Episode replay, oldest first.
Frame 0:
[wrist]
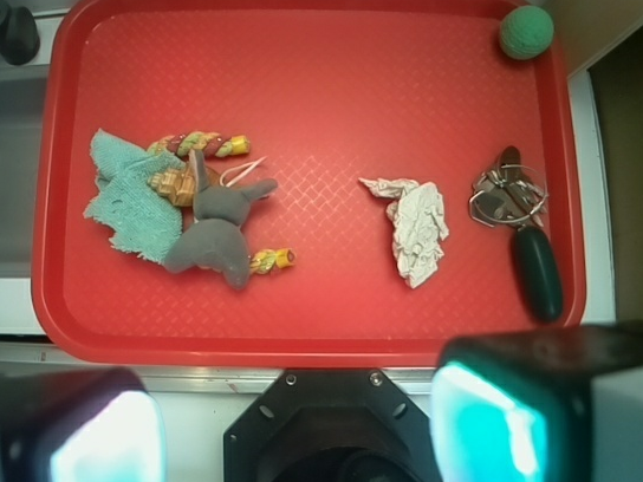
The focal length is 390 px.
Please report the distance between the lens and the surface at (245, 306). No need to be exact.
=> Approximately 0.28 metres.
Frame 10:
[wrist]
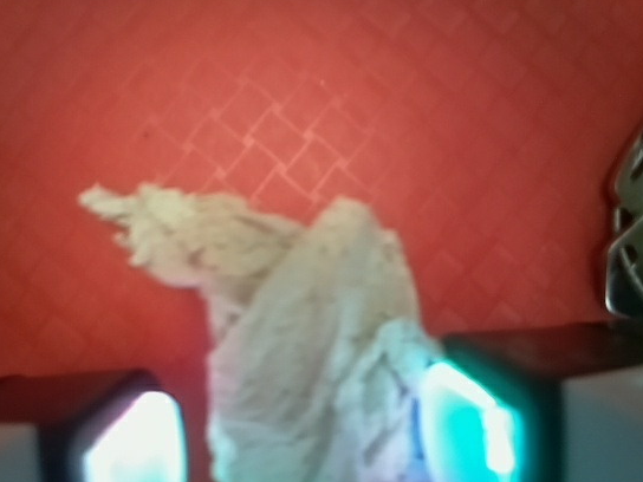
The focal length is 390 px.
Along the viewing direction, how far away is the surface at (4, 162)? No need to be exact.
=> Approximately 0.07 metres.
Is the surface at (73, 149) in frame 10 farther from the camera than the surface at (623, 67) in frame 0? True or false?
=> False.
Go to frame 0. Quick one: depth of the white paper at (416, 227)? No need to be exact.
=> Approximately 0.27 metres.
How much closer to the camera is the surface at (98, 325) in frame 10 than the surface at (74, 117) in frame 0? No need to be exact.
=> 0.21 metres.
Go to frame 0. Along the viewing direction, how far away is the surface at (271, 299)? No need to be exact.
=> Approximately 0.28 metres.
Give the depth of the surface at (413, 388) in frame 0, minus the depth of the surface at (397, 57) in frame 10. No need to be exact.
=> 0.20 metres.
